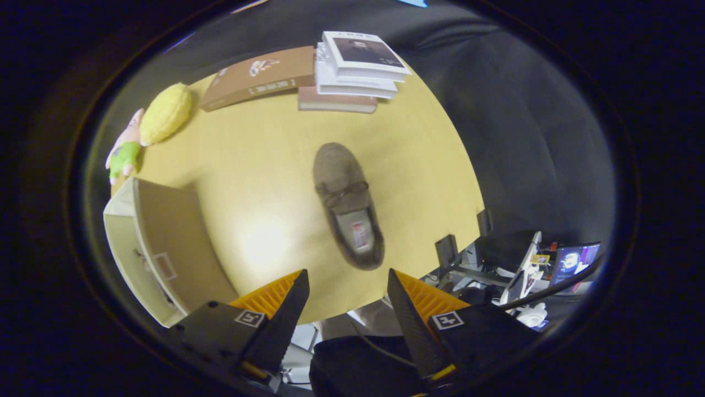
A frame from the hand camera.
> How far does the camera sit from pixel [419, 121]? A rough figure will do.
about 386mm
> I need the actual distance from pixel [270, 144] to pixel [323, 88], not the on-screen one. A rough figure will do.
about 164mm
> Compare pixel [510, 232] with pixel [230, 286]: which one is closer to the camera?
pixel [230, 286]
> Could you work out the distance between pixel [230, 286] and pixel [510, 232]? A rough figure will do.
about 1331mm
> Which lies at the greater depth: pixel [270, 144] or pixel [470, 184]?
pixel [470, 184]
